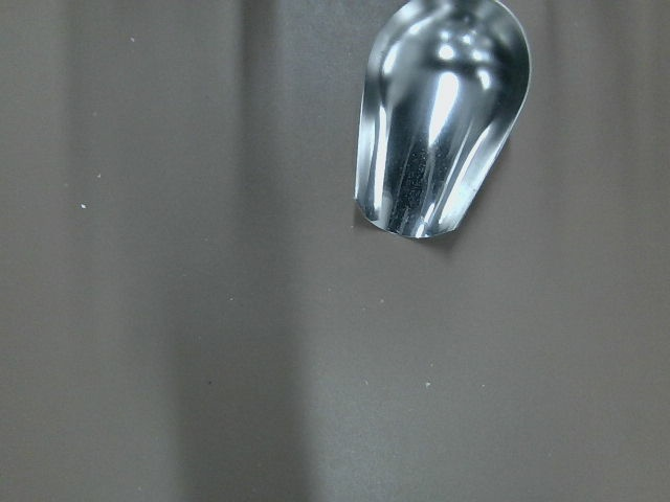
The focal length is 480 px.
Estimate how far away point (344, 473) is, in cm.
32.8
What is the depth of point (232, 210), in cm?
33.1
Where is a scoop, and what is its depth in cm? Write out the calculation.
Position in the image: (447, 78)
Edges: (362, 106), (512, 127)
Span in pixels = √((512 − 362)² + (127 − 106)²) = 151 px
True span ≈ 9.4 cm
Depth = focal length × true span / span in pixels = 480 × 9.4 / 151 = 29.9 cm
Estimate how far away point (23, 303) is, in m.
0.332
